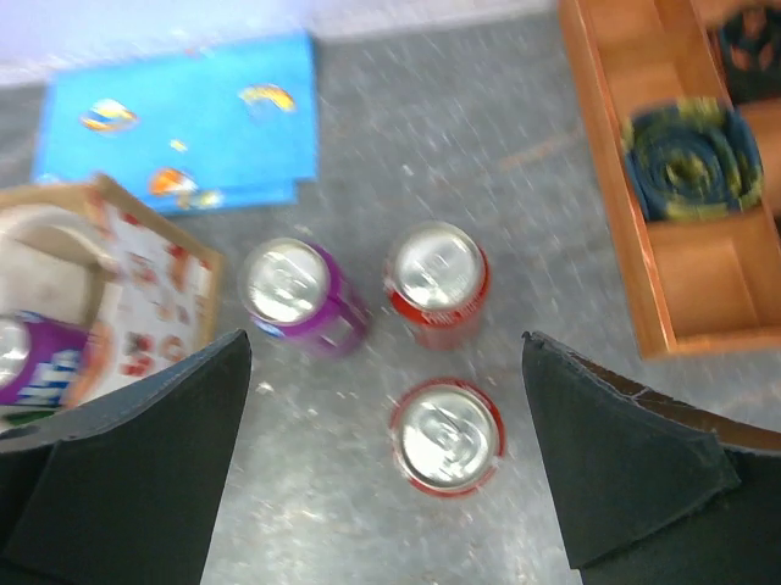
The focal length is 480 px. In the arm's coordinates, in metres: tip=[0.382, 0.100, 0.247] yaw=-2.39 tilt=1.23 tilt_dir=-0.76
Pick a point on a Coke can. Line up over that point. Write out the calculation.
Coke can: pixel (446, 423)
Where the gripper would land: (418, 395)
Gap right in the picture ≈ 0.014 m
Gap up in the picture ≈ -0.014 m
Picture right, in the arm's axes = (cos(yaw), sin(yaw)) = (cos(-2.39), sin(-2.39)) = (-0.731, -0.683)
Picture up, in the arm's axes = (-sin(yaw), cos(yaw)) = (0.683, -0.731)
Move = gap right * picture right + gap up * picture up = 0.014 * (-0.731, -0.683) + (-0.014) * (0.683, -0.731) = (-0.020, 0.001) m
Target = tip + move = (0.382, 0.100) + (-0.020, 0.001) = (0.362, 0.101) m
Length of the move = sqrt((-0.020)^2 + 0.001^2) = 0.02002 m
Lined up to begin with (within 0.02 m)? 0.02002 >= 0.02, so no
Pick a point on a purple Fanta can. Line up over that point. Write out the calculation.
Purple Fanta can: pixel (297, 293)
Where the gripper would land: (418, 395)
Gap right in the picture ≈ -0.073 m
Gap up in the picture ≈ 0.063 m
Picture right, in the arm's axes = (cos(yaw), sin(yaw)) = (cos(-2.39), sin(-2.39)) = (-0.731, -0.683)
Picture up, in the arm's axes = (-sin(yaw), cos(yaw)) = (0.683, -0.731)
Move = gap right * picture right + gap up * picture up = -0.073 * (-0.731, -0.683) + 0.063 * (0.683, -0.731) = (0.096, 0.004) m
Target = tip + move = (0.382, 0.100) + (0.096, 0.004) = (0.478, 0.104) m
Length of the move = sqrt(0.096^2 + 0.004^2) = 0.096 m
Lined up to begin with (within 0.02 m)? 0.096 >= 0.02, so no
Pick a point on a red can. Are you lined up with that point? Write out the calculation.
Red can: pixel (437, 271)
Where the gripper would land: (418, 395)
Gap right in the picture ≈ 0.012 m
Gap up in the picture ≈ 0.072 m
Picture right, in the arm's axes = (cos(yaw), sin(yaw)) = (cos(-2.39), sin(-2.39)) = (-0.731, -0.683)
Picture up, in the arm's axes = (-sin(yaw), cos(yaw)) = (0.683, -0.731)
Move = gap right * picture right + gap up * picture up = 0.012 * (-0.731, -0.683) + 0.072 * (0.683, -0.731) = (0.040, -0.061) m
Target = tip + move = (0.382, 0.100) + (0.040, -0.061) = (0.422, 0.039) m
Length of the move = sqrt(0.040^2 + (-0.061)^2) = 0.073 m
Lined up (within 0.02 m)? 0.073 >= 0.02, so no
